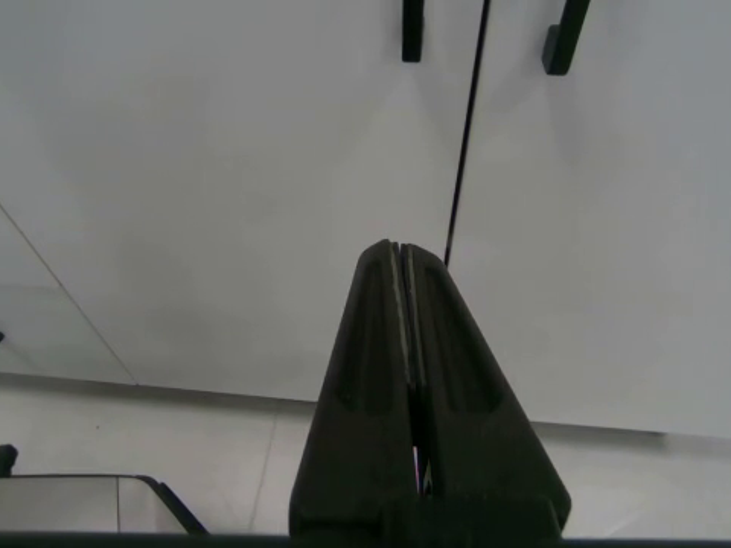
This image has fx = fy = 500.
- distance camera pixel (346,156)
- Somewhere near 364 mm.
- What's the difference between how far pixel (265,279) is and how far pixel (533,107) is from the camera?
- Something like 169 mm.
- Which is nearest the camera out of pixel (416,35) and pixel (200,436)?
- It looks like pixel (416,35) is nearer.
- Estimate the distance from the camera to pixel (641,160).
- Maybe 350 mm.
- Estimate, in the real 3D scene, the distance from pixel (346,156) to pixel (641,160).
- They're about 209 mm apart.
- More than 300 mm between the camera and pixel (684,426)? True or false?
- True
- how far between pixel (265,279) and pixel (533,107)
- I get 292 mm.
